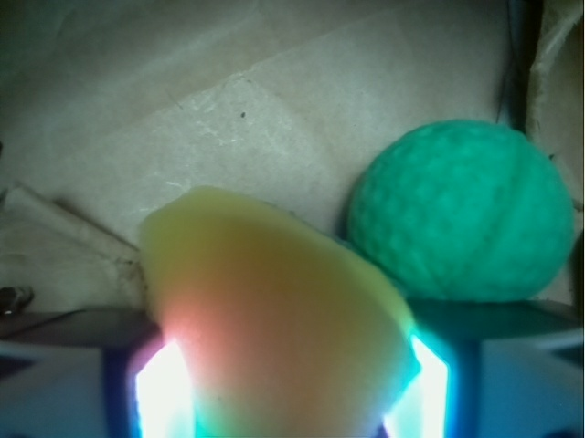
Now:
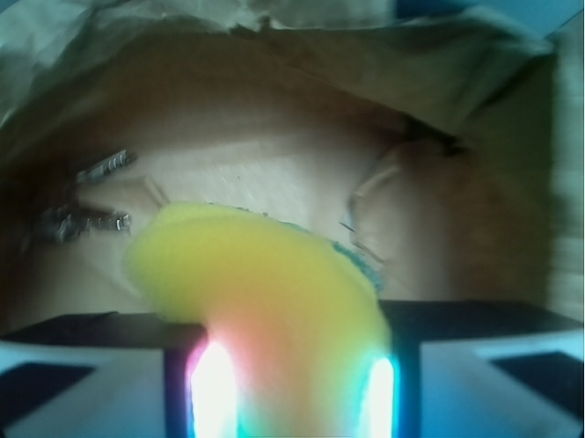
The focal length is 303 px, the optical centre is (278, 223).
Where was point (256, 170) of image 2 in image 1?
[275, 81]
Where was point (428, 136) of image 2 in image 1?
out of view
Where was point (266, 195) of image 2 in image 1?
[317, 135]
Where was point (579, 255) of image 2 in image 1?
out of view
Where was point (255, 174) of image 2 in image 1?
[276, 93]
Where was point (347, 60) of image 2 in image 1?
out of view
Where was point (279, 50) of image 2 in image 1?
out of view
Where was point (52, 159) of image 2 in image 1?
out of view
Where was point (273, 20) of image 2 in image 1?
out of view
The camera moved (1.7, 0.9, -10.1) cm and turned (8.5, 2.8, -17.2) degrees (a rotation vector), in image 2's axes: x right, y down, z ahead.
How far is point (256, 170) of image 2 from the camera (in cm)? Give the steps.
Same point in image 1: (275, 81)
Lens distortion: small
Without the rotation = (275, 81) rotated by (-8.5, -2.8, 17.2) degrees = (294, 135)
Disparity in x = 294 − 256 = 38 px
Pixels from centre = 294 − 278 = 16 px
Depth = (focal length × move right − pixels from centre × move ahead) / disparity = (303 × 1.7 − 16 × (-10.1)) / 38 = (515.1 − (-161.6)) / 38 = 676.7 / 38 = 17.8 cm
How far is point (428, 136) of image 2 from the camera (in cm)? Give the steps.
Same point in image 1: out of view, so can't triangulate
Depth by eye ≈ 17.4 cm
